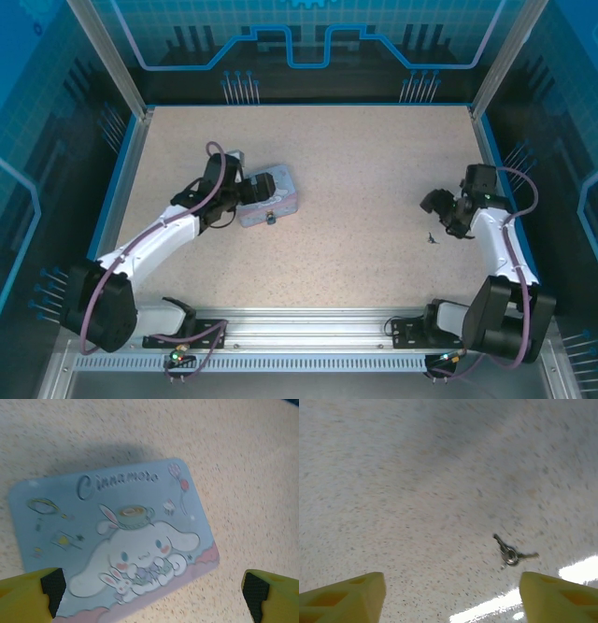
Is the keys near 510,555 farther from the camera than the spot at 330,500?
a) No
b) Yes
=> a
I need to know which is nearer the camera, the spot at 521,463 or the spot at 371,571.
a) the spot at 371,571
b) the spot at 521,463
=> b
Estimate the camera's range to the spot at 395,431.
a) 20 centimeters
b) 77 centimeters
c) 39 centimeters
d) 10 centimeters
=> a
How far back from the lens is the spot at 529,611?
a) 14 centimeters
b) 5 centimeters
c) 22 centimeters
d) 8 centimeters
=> d
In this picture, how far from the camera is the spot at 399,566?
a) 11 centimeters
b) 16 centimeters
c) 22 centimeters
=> c
